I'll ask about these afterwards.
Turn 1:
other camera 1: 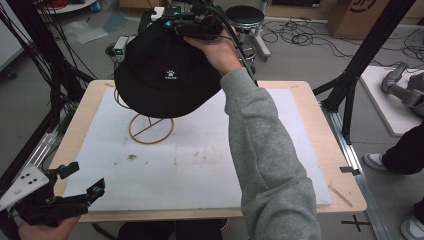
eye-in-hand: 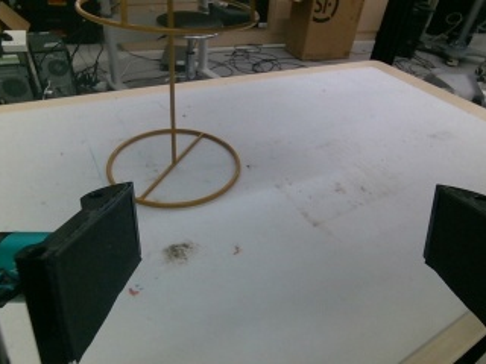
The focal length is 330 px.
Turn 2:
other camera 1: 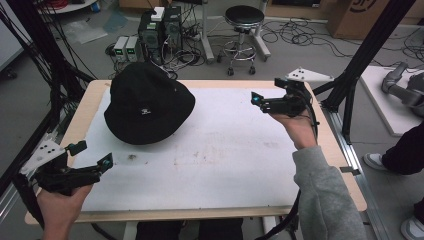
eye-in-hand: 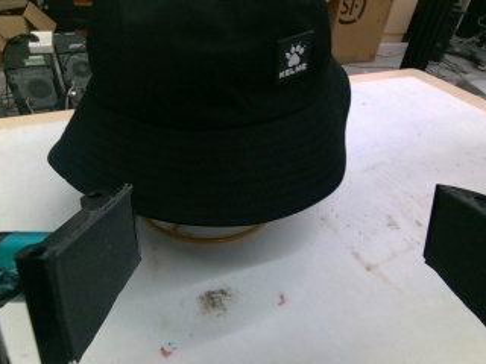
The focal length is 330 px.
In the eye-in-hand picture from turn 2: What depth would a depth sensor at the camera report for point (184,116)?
8.8 inches

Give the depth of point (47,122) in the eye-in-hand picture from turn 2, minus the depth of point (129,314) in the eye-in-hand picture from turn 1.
8.9 inches

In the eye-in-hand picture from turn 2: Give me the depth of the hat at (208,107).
8.6 inches

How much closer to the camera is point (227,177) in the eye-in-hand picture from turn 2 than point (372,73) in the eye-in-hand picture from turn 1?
20.6 inches

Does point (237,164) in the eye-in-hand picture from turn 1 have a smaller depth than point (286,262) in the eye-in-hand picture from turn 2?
nope

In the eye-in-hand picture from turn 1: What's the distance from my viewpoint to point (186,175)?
15.7 inches

